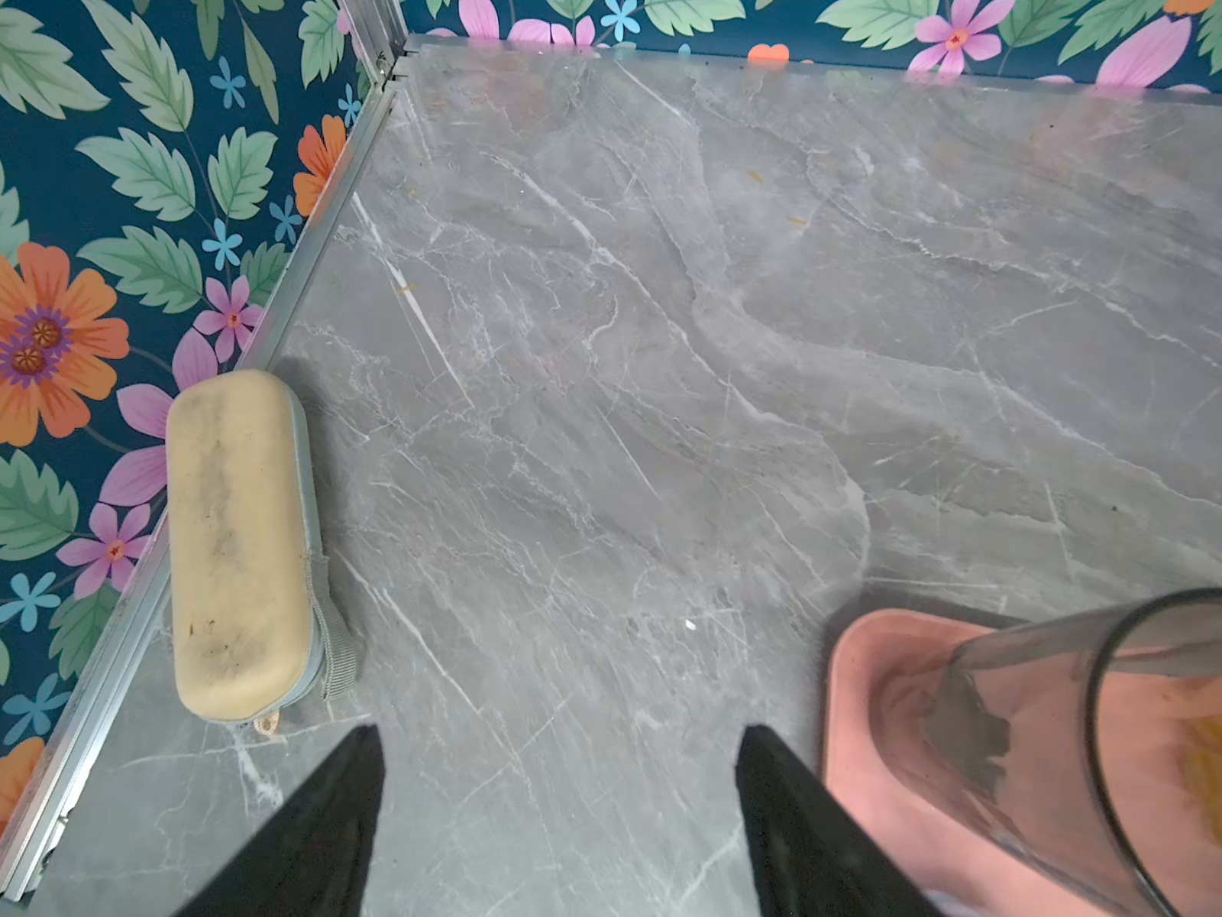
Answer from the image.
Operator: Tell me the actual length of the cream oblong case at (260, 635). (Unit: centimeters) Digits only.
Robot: 17.4
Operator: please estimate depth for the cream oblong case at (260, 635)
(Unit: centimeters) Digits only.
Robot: 24.6
